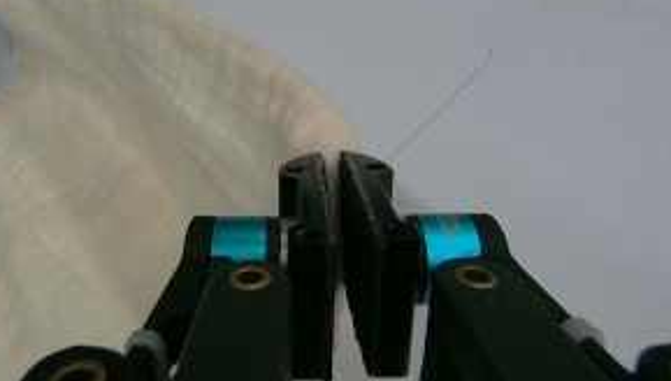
Can you tell how far the point at (500, 205) is from the camera? Give it in cm. A rough figure will do. Digits only.
Answer:
19
what is distance of the point at (17, 277) to the camera
Give it in cm. A rough figure will do. Digits only.
Answer:
22
Please compare the point at (516, 317) and the cloth @ (75, 168) and say which is nearer to the camera.
Answer:
point at (516, 317)
